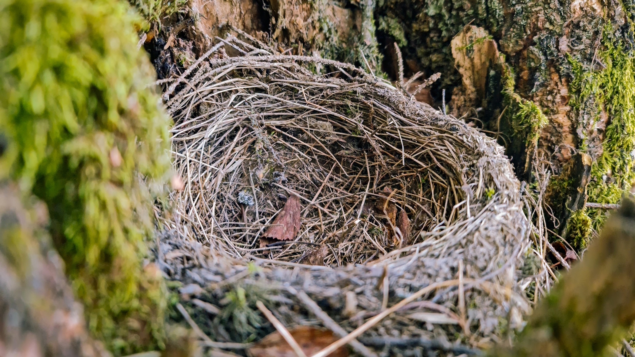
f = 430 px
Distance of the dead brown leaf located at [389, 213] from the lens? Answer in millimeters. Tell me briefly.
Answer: Approximately 134 mm.
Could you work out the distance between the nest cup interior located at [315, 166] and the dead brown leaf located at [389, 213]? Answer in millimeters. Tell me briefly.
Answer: Straight line: 31 mm.
